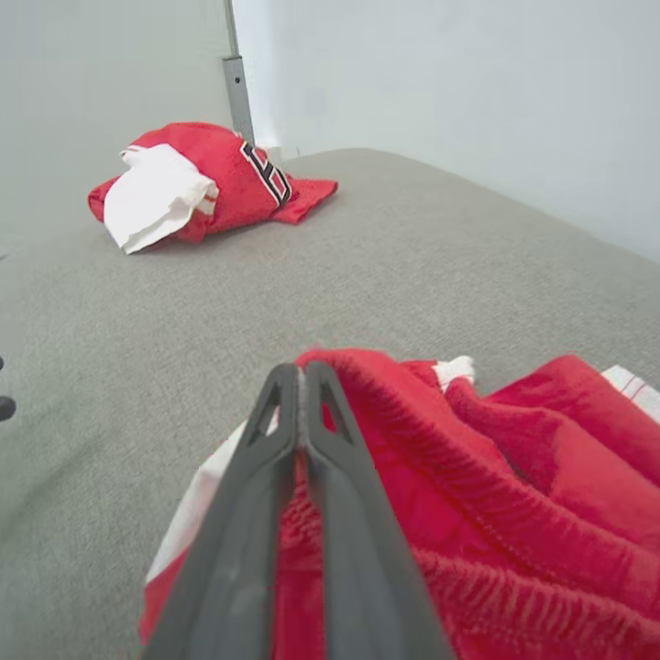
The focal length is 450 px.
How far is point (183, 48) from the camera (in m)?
0.903
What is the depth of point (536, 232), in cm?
37.2
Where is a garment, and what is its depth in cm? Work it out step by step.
Location: (261, 193)
Edges: (223, 128), (242, 226)
Span in pixels = √((242 − 223)² + (226 − 128)²) = 100 px
Physical span ≈ 9.0 cm
Depth = focal length × physical span ÷ span in pixels = 450 × 9.0 ÷ 100 = 40.5 cm
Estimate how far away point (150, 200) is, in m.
0.377
